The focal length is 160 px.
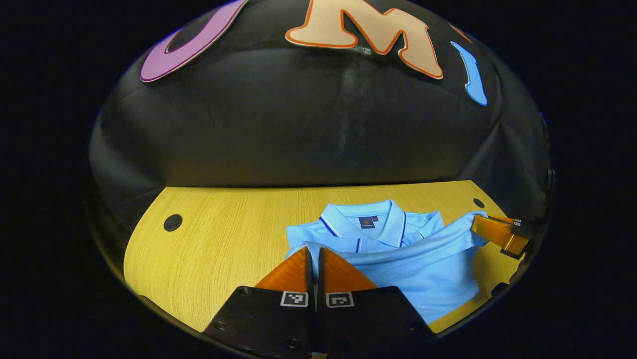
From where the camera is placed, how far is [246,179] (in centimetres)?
30.0

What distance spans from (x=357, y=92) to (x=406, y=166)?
0.224m

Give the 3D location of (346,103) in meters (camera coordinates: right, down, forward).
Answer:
(0.044, -0.142, 0.223)

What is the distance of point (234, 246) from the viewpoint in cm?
20.5

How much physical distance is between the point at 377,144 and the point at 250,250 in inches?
11.98

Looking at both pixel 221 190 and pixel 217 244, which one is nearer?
pixel 217 244

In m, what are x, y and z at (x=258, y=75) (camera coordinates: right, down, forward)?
(-0.088, -0.177, 0.170)

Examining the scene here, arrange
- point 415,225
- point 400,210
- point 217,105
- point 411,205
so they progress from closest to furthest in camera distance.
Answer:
point 217,105, point 415,225, point 400,210, point 411,205

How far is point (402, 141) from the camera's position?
0.928 ft

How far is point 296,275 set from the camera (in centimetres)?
9.0

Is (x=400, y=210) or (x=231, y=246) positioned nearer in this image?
(x=231, y=246)

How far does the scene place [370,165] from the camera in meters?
0.315

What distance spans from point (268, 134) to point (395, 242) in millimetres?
288

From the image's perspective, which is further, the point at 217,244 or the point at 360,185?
the point at 360,185

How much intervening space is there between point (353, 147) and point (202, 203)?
33.7 centimetres

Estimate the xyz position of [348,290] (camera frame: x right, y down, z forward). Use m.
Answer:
(0.018, 0.072, 0.072)

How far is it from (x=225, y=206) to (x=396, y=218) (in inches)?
12.88

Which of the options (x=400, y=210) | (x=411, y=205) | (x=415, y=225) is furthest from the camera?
(x=411, y=205)

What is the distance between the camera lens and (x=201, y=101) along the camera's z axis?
173mm

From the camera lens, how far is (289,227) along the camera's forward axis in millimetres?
240

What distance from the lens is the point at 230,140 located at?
235 mm

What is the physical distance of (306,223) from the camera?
0.263m

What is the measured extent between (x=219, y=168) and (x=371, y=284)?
0.318 meters
